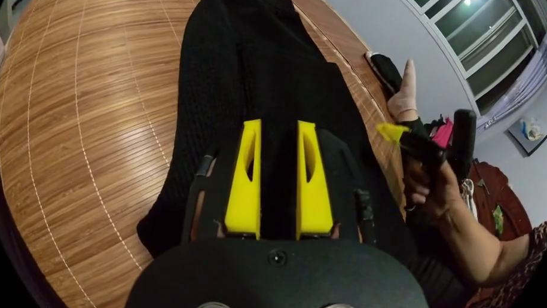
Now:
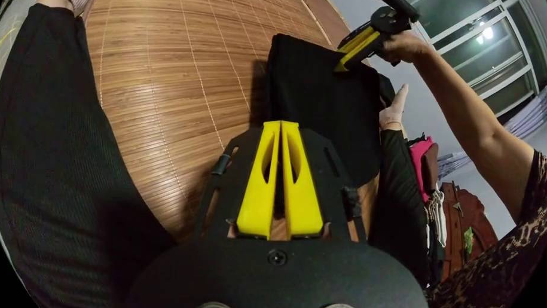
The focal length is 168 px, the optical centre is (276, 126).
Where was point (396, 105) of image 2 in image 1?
[406, 88]
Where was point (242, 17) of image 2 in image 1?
[175, 16]
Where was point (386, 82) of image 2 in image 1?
[388, 62]
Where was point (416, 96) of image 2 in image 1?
[419, 71]
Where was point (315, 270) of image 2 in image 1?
on the gripper
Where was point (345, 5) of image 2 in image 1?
out of view
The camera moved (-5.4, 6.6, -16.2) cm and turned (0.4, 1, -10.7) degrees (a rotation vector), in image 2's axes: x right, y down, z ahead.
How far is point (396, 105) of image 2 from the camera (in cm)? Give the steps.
In image 1: (406, 88)
Lens distortion: too large to triangulate
Depth by eye ≈ 81.9 cm
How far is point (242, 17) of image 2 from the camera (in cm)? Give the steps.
In image 1: (175, 16)
Lens distortion: too large to triangulate
Depth by eye ≈ 39.3 cm
